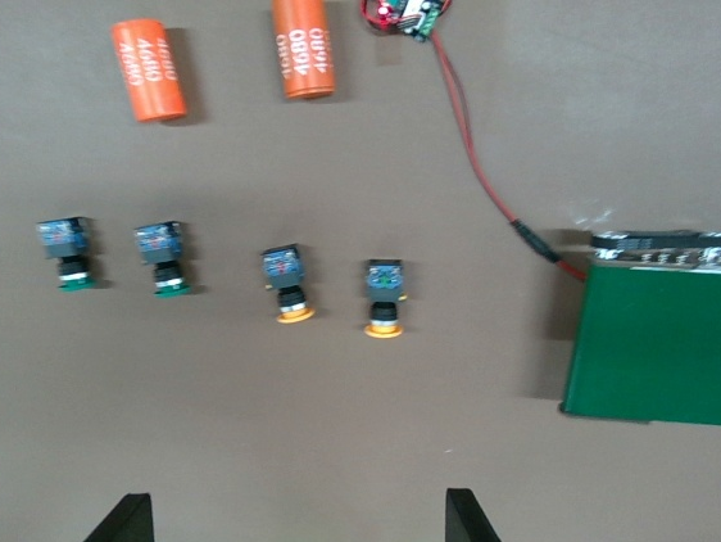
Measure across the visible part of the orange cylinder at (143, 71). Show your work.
Physical size ≈ 4.6 cm
Edges: (124, 77), (174, 63)
Size in pixels = √((174 − 124)² + (77 − 63)²) = 52 px
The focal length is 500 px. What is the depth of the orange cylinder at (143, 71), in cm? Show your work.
Distance from the camera = focal length × physical size / size in pixels = 500 × 4.6 / 52 = 44.2 cm
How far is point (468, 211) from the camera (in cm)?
49.4
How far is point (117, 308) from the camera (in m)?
0.578
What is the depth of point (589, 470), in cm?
57.7
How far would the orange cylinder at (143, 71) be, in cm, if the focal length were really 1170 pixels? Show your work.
Distance from the camera = focal length × physical size / size in pixels = 1170 × 4.6 / 52 = 103.5 cm
